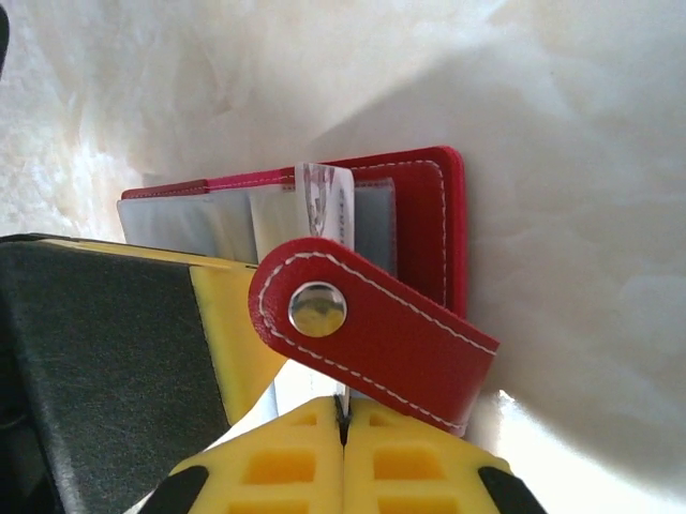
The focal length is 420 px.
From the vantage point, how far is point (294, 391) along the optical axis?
0.459 feet

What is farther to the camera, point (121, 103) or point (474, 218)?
point (121, 103)

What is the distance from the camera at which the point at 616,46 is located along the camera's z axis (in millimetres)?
68

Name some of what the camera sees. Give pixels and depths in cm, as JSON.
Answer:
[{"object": "red holder", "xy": [453, 235], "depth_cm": 9.0}]

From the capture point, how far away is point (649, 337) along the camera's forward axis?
0.244 feet

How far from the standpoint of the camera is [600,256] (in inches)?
3.02

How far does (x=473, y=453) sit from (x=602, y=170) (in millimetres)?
53

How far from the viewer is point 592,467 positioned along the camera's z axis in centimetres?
8.6

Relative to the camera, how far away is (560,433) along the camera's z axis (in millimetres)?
89

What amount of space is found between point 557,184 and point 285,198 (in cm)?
6.9

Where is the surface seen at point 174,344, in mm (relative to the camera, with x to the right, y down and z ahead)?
(-34, 17, 86)

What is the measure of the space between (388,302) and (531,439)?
5.1 cm

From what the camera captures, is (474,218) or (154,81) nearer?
(474,218)

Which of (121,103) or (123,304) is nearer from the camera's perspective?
(123,304)

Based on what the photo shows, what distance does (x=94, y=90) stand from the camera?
20.3 centimetres

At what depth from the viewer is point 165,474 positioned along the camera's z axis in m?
0.09

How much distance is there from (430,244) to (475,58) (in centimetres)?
3.9

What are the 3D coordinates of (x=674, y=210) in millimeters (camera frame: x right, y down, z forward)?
(54, -8, 68)
